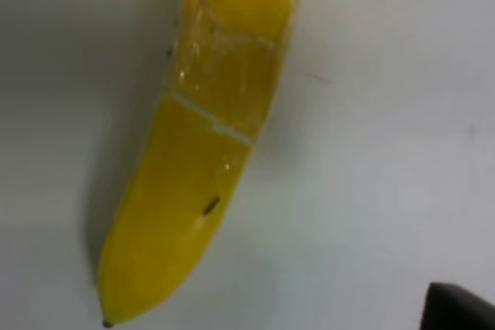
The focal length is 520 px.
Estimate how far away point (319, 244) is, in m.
0.198
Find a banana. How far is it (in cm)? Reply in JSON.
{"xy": [196, 189], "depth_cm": 15.9}
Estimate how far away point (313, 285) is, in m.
0.203
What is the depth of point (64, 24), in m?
0.168
